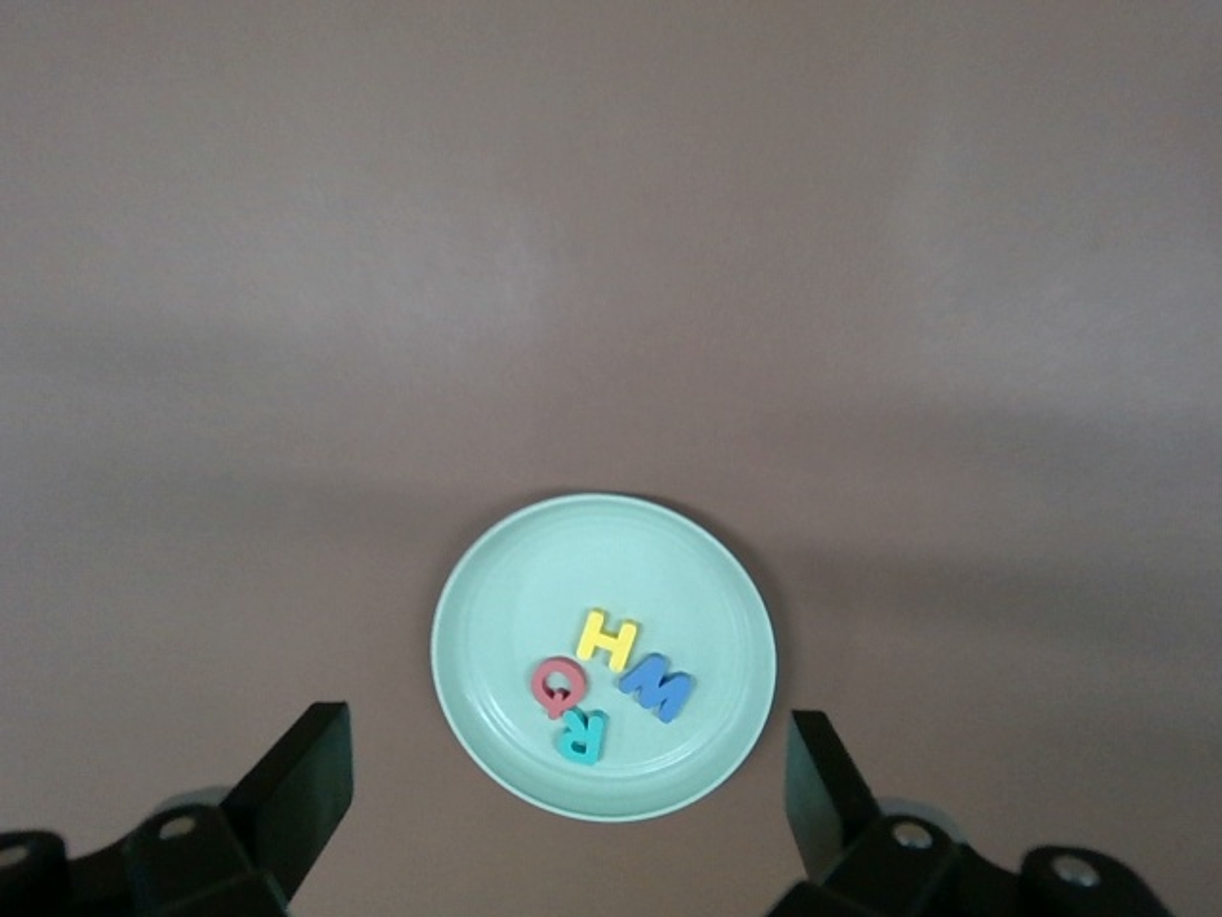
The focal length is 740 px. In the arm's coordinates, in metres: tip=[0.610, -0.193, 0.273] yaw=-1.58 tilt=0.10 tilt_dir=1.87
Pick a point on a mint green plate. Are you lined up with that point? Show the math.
Mint green plate: at (569, 554)
Where the gripper would land: (644, 519)
Error right in the picture ~ -0.046 m
Error up in the picture ~ -0.023 m
Picture right, in the arm's axes = (cos(yaw), sin(yaw)) = (cos(-1.58), sin(-1.58)) = (-0.009, -1.000)
Picture up, in the arm's axes = (-sin(yaw), cos(yaw)) = (1.000, -0.009)
Move = error right * picture right + error up * picture up = -0.046 * (-0.009, -1.000) + (-0.023) * (1.000, -0.009) = (-0.023, 0.046) m
New position = tip + move = (0.610, -0.193) + (-0.023, 0.046) = (0.587, -0.147) m
Distance to move = sqrt((-0.023)**2 + 0.046**2) = 0.051 m
Lined up (within 0.02 m)? 0.051 >= 0.02, so no
